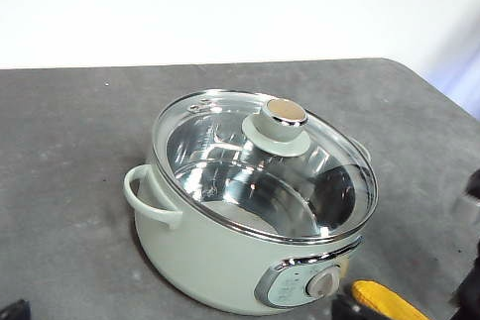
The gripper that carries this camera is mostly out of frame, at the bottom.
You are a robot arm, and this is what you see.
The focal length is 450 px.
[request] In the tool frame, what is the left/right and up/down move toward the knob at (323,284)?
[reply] 5.3 inches right / 5.2 inches down
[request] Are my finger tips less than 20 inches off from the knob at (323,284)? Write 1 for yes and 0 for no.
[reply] 1
